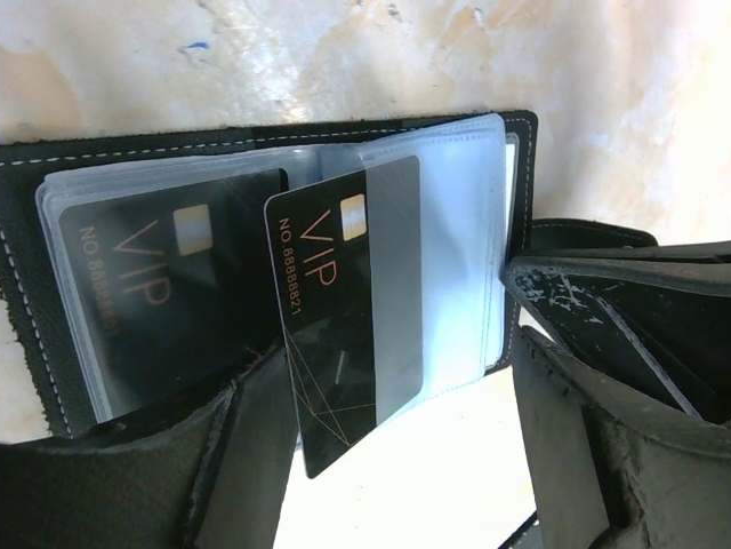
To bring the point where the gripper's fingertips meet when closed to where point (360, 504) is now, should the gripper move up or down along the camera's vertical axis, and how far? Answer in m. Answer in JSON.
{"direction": "down", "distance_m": 0.074}

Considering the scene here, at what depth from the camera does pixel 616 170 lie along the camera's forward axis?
8.00 inches

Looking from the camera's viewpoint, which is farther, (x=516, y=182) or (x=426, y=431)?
(x=426, y=431)

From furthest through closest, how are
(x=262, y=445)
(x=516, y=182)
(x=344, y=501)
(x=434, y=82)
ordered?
(x=344, y=501) > (x=516, y=182) > (x=434, y=82) > (x=262, y=445)

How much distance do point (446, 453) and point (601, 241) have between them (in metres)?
0.112

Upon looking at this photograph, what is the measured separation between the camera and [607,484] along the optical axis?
7.4 cm

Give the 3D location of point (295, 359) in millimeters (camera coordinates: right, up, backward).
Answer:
(-18, -22, -132)

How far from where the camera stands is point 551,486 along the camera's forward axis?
10.4 cm

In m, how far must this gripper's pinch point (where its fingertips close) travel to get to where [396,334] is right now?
0.010

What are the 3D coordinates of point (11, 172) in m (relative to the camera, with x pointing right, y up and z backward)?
(-0.073, 0.021, -0.108)

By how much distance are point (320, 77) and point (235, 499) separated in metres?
0.103

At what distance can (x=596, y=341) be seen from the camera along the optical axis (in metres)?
0.156

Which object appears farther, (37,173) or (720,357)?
(720,357)

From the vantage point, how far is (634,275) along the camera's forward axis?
0.139 meters

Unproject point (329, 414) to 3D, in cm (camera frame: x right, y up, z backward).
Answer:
(-1.0, -4.1, -14.6)

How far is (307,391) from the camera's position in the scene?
138mm

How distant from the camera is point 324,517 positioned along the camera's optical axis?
0.193 meters

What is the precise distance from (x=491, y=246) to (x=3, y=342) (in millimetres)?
141

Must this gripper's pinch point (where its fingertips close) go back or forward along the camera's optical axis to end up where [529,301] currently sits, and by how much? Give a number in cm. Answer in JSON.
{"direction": "forward", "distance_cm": 2.3}

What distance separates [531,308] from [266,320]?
0.092m

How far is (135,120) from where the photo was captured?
11.7cm

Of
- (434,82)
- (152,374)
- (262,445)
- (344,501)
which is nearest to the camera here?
(262,445)

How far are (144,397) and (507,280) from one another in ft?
0.395

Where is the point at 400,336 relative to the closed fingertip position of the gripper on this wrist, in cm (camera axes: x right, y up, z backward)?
(-0.1, -0.1, -1.1)

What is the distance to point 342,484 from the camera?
0.626 ft

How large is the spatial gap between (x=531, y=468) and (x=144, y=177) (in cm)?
11.6
